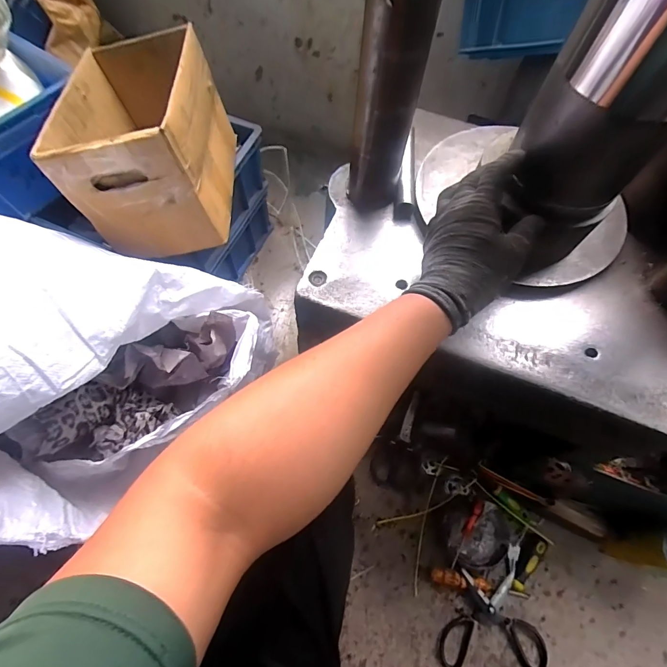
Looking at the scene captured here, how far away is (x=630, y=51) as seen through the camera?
0.939 ft

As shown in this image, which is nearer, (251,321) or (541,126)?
(541,126)

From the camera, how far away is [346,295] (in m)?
0.451

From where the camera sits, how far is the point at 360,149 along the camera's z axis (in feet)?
1.471

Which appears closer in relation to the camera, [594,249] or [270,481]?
[270,481]

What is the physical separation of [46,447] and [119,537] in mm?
365

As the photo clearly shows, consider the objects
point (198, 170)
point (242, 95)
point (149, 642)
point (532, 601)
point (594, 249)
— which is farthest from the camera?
point (242, 95)

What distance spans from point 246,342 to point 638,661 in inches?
34.78

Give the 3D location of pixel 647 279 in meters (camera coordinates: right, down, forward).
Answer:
(0.390, -0.066, 0.476)

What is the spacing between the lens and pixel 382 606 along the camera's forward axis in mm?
683

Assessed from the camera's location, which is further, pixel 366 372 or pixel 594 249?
pixel 594 249

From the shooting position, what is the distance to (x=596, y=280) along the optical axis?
470 mm

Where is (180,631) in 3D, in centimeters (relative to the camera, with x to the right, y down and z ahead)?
(-7.7, 14.9, 18.5)

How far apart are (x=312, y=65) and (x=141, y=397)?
0.944 metres

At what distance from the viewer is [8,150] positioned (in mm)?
593

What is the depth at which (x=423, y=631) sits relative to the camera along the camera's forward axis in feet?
2.204

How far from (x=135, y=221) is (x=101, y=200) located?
0.054 m

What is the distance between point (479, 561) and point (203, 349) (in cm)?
61.4

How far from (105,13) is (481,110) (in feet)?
3.463

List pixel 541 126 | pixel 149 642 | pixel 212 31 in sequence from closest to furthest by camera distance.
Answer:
pixel 149 642 < pixel 541 126 < pixel 212 31

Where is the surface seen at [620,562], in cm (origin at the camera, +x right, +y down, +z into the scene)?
(55.2, 44.1, 72.6)

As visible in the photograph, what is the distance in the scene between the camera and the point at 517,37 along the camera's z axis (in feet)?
1.781

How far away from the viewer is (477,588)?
0.676 m
